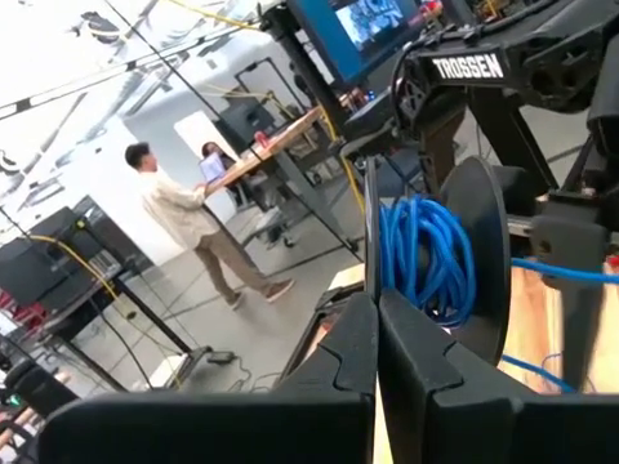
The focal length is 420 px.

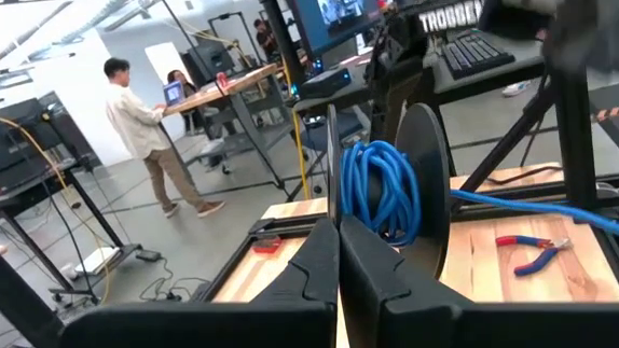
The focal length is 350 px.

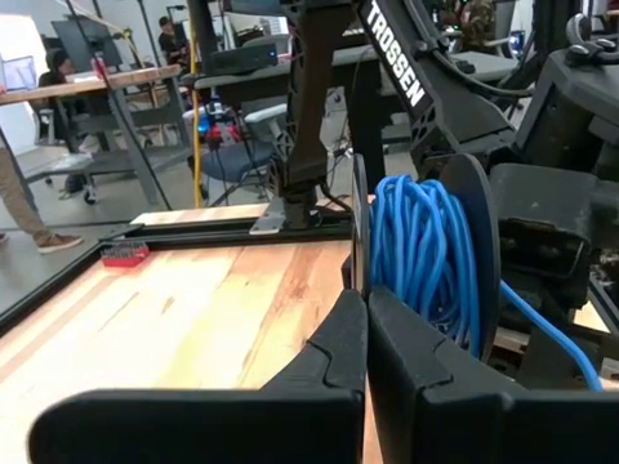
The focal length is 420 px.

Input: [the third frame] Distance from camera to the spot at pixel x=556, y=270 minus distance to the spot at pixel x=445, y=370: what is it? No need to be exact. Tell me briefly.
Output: By about 13 centimeters.
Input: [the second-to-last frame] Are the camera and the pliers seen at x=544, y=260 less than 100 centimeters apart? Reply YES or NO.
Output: YES.
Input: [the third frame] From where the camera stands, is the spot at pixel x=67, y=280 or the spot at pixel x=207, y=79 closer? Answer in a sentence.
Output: The nearer one is the spot at pixel x=67, y=280.
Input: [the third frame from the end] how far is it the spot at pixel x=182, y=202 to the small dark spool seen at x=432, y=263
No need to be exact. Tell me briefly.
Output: Best guess: 323 centimeters.
